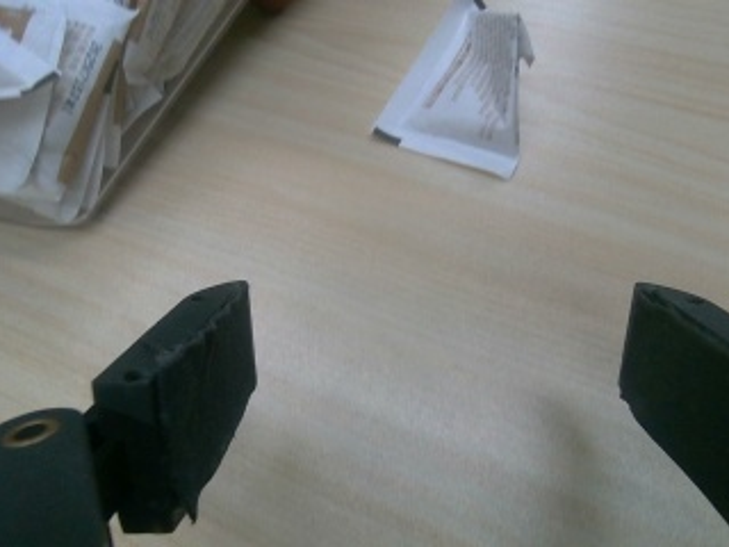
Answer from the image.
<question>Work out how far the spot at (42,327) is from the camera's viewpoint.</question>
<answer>About 13.5cm</answer>
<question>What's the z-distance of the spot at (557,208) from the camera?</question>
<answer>About 14.8cm</answer>
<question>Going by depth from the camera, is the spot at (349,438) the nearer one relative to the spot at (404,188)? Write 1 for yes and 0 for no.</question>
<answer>1</answer>
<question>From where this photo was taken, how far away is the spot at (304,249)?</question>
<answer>About 14.4cm</answer>
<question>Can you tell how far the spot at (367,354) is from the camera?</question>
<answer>About 12.6cm</answer>
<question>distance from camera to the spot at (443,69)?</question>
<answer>About 17.1cm</answer>
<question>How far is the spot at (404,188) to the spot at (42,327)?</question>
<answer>About 10.8cm</answer>
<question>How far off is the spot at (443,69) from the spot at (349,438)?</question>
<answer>About 12.6cm</answer>
